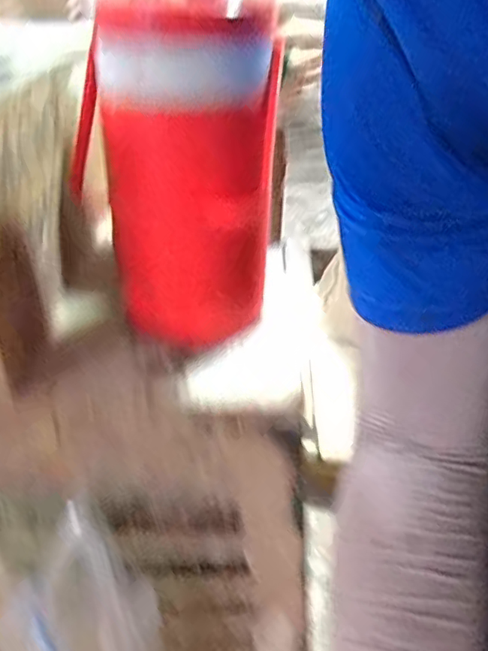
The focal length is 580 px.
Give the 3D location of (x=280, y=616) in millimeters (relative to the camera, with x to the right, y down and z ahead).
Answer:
(27, 216, 432)

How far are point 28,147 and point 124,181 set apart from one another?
91mm

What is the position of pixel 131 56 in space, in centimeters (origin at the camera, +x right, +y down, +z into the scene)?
(-6.0, -14.3, 30.8)

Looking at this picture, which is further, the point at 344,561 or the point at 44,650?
the point at 44,650

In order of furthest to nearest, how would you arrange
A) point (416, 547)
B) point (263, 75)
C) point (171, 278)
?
point (171, 278) → point (263, 75) → point (416, 547)

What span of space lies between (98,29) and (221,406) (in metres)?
0.223

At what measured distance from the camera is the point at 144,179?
32.9cm

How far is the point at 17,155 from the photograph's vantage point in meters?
0.355

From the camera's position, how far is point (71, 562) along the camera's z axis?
0.354 metres

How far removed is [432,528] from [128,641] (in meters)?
0.217

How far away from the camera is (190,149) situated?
1.072ft

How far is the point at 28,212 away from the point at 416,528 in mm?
296

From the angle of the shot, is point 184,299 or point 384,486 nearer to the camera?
point 384,486

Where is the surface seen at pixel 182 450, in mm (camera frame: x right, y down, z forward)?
(-38, 76, 356)

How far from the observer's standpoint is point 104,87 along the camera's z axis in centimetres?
32.8

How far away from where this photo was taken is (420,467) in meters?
0.306

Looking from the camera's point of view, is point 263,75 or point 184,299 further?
point 184,299

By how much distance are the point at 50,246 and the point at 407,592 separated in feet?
1.028

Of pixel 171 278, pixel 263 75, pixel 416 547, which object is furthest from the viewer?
pixel 171 278

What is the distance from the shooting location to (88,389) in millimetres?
354

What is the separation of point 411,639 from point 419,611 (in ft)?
0.043

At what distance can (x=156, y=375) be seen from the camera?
36.2cm

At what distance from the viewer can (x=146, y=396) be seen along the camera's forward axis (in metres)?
0.353
